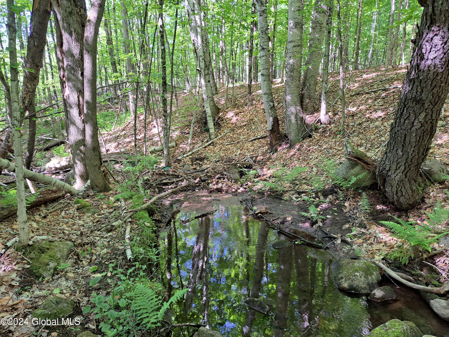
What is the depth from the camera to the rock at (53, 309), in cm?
213.8
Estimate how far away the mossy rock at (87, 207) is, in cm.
415.0
